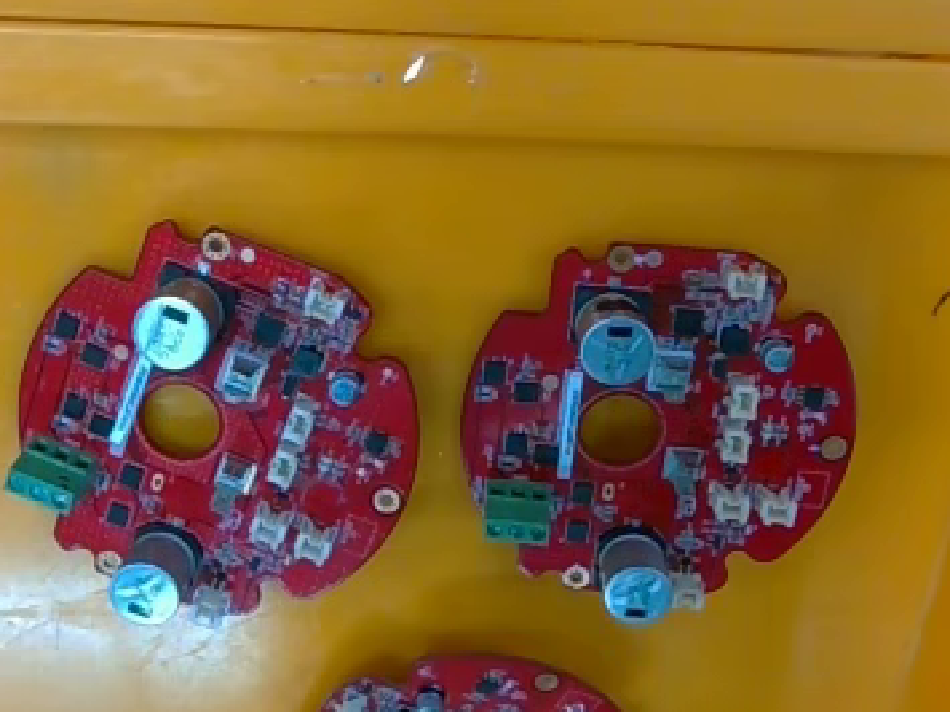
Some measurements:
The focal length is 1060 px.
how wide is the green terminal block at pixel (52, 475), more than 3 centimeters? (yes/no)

No.

